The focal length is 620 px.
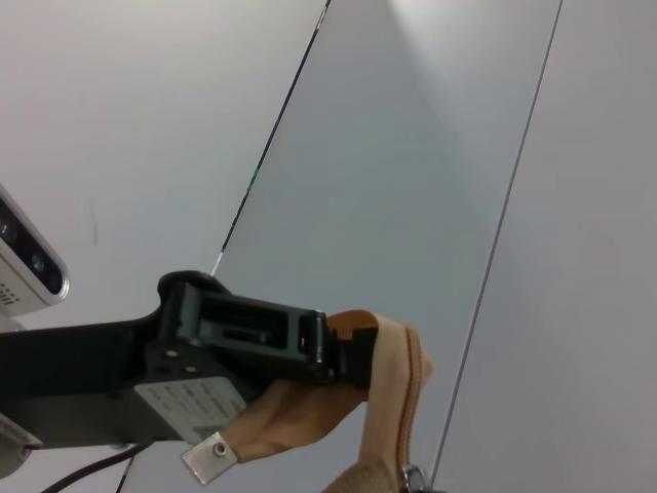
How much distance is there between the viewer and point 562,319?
21.10 inches

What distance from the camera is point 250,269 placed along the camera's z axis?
82.7 cm

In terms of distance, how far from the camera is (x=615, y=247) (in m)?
0.54

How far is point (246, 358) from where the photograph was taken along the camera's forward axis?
0.619 ft

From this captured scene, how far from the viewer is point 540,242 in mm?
585

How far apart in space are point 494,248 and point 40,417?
0.48m

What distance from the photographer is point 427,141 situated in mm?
743

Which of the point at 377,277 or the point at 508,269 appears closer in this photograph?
the point at 508,269

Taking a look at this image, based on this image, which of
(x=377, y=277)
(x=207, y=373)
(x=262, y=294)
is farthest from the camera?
(x=262, y=294)

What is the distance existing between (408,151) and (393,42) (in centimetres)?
21.4

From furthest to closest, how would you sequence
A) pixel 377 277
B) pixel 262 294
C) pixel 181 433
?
pixel 262 294
pixel 377 277
pixel 181 433

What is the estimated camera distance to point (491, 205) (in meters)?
0.64

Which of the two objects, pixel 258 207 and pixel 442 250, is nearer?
pixel 442 250

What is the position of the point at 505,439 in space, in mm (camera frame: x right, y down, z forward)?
(140, 158, 516)

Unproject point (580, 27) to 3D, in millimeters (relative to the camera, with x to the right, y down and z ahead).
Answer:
(267, -241, 685)

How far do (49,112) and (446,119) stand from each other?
1.504 feet

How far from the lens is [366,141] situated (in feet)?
2.66

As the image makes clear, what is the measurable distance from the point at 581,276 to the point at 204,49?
0.59m

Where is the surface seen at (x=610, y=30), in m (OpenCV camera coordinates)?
(0.288, -0.228, 0.658)

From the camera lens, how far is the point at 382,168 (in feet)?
2.51

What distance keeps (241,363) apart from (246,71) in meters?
0.79

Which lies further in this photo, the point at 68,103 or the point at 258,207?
the point at 258,207

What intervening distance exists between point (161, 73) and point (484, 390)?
0.57 metres
